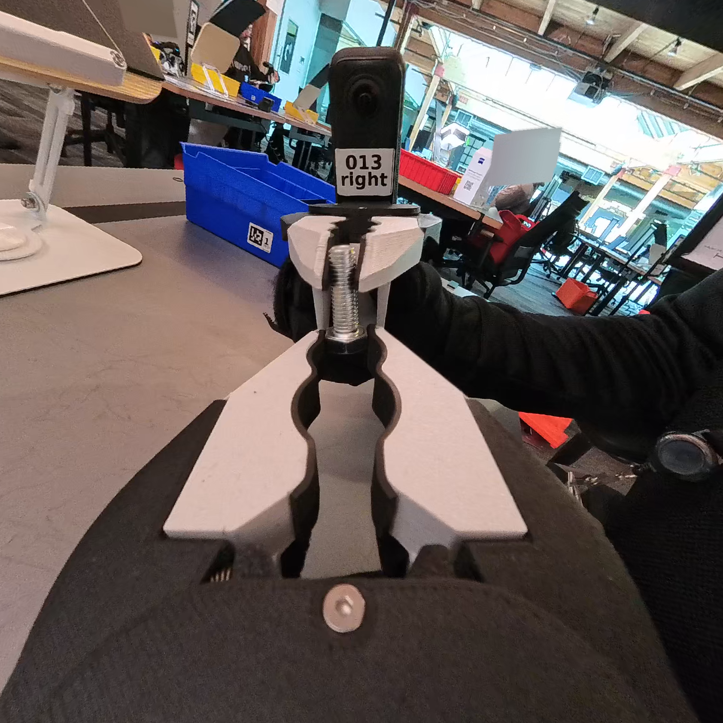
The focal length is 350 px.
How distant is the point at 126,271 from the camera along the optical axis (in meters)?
0.362

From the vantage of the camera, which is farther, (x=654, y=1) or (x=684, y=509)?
(x=654, y=1)

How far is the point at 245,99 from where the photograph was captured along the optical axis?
2766 millimetres

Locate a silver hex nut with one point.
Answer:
(342, 335)

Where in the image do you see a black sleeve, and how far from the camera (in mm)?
(559, 348), 330 mm

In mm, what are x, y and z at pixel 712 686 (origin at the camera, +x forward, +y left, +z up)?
(191, -187, -174)

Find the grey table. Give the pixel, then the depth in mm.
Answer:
(46, 402), 214 mm

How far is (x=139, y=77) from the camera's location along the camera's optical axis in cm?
33.4

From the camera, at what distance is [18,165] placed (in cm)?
46.5

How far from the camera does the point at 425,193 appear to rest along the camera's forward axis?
1690 mm

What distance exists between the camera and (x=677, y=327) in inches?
12.97

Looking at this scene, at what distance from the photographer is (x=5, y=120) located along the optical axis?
8.324 feet

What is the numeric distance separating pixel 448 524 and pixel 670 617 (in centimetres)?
27.0

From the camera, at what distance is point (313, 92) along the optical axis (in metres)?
3.231

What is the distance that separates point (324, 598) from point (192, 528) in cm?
2.9

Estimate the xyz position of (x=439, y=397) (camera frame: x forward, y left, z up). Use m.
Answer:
(0.097, -0.021, -0.010)

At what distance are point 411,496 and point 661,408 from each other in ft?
1.219

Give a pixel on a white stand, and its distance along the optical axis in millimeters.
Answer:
(23,241), 318 millimeters

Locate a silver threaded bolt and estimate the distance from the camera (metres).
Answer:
(342, 286), 0.124 metres

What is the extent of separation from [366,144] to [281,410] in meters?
0.206

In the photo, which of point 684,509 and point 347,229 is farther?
point 684,509

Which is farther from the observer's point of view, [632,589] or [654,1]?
[654,1]

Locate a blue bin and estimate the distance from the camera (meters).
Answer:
[242,206], 0.481 meters
